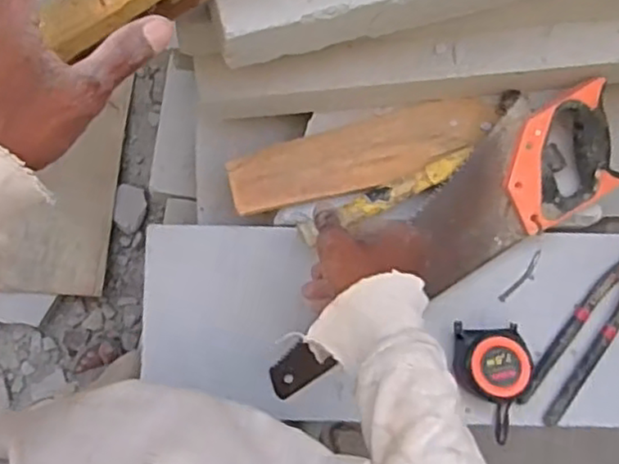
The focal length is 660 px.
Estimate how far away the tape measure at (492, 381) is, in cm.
65.6
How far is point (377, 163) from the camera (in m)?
0.683
